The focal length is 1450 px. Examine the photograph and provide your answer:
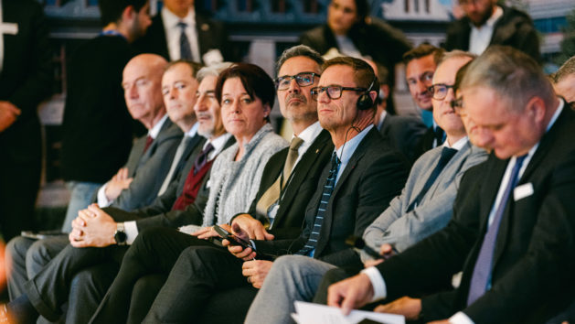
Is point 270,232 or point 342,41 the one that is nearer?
point 270,232

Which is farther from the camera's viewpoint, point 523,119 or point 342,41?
point 342,41

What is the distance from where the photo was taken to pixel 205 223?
7.39 meters

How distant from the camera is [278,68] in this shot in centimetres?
766

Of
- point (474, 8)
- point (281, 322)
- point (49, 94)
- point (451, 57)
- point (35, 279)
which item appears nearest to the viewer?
point (281, 322)

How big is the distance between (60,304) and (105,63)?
130 inches

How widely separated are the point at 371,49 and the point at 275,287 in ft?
19.2

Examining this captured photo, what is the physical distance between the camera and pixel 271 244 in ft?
19.6

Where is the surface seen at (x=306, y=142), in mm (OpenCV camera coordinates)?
(89, -91, 6738)

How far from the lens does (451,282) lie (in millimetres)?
4680

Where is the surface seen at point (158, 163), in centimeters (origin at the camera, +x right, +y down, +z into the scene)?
(-78, 1, 873)

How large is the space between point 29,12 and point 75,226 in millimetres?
4409

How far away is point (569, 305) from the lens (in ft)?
12.4

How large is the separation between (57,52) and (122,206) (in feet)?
14.3

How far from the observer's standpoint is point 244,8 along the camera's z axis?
13.9 metres

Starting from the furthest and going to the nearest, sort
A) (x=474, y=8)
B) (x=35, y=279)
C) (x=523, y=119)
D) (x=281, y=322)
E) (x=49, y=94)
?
(x=49, y=94), (x=474, y=8), (x=35, y=279), (x=281, y=322), (x=523, y=119)

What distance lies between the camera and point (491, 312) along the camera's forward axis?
12.0ft

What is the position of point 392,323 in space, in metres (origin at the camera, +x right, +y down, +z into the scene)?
(0.29, 0.44, 3.97)

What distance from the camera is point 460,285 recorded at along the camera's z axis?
414 centimetres

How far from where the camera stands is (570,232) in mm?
3580

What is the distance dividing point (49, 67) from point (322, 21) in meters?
2.92

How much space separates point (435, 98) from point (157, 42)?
582cm

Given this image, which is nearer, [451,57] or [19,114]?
[451,57]
